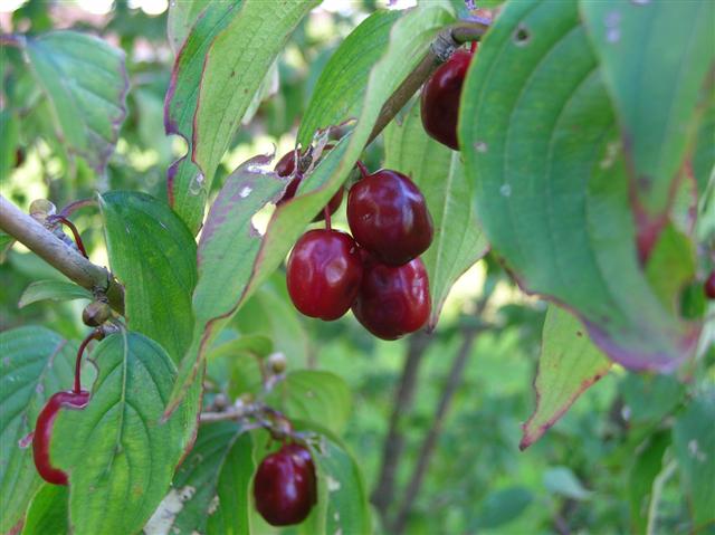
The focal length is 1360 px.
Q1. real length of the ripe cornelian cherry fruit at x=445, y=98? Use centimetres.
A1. I'd put the ripe cornelian cherry fruit at x=445, y=98 at 1.6 cm.

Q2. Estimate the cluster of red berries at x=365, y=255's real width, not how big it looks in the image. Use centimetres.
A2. I'd estimate 2.5 cm.

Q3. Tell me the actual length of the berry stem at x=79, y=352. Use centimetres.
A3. 1.3 cm end to end.

